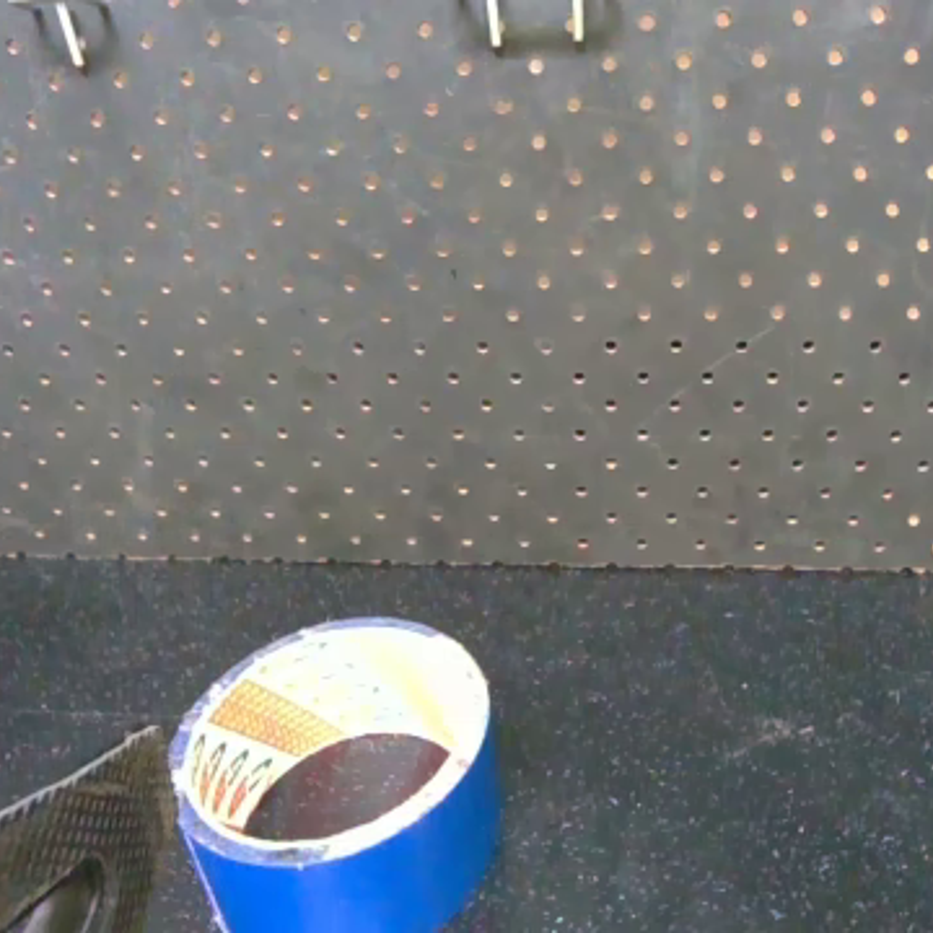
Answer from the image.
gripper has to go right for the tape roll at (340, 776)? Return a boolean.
False
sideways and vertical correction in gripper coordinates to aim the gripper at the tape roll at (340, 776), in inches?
Go 3.1 in to the left and 6.1 in down.
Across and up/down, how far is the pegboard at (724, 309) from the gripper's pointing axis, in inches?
Aligning the claw with the pegboard at (724, 309) in the gripper's own frame takes 2.3 in to the right and 1.0 in down.
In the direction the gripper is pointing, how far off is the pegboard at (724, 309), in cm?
24.9 cm.
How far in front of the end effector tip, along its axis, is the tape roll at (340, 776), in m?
I'd say 0.131 m.
